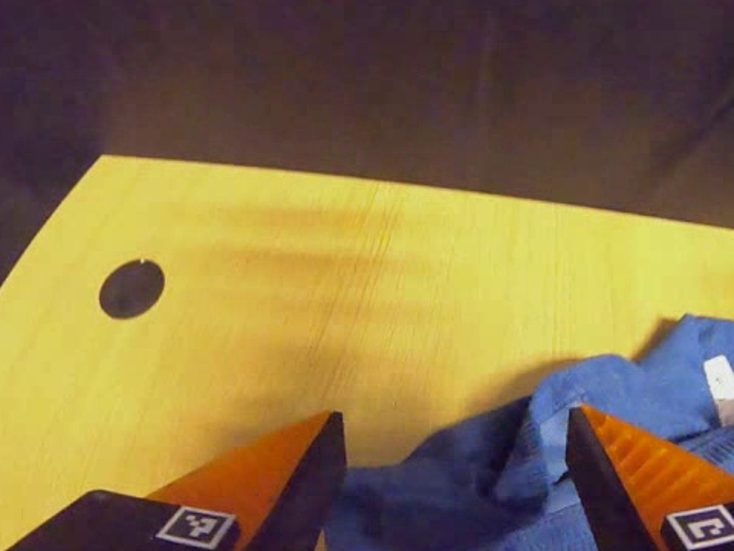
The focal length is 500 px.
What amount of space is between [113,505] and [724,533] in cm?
12.3

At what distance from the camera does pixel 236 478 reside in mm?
112

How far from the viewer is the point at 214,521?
0.083 m

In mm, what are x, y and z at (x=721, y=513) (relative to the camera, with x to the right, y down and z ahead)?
(66, 56, 67)

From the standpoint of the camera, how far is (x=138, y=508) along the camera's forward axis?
85 mm

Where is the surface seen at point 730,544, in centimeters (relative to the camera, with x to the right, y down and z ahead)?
(6.2, 5.7, 5.7)

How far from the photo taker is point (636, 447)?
11.3cm

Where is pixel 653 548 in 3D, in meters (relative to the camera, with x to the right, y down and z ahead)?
(0.051, 0.061, 0.067)

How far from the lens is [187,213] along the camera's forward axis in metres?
0.403

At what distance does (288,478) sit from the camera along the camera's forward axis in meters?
0.115

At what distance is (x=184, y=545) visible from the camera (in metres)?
0.073

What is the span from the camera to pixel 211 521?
0.083 m

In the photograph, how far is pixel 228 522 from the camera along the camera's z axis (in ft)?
0.273
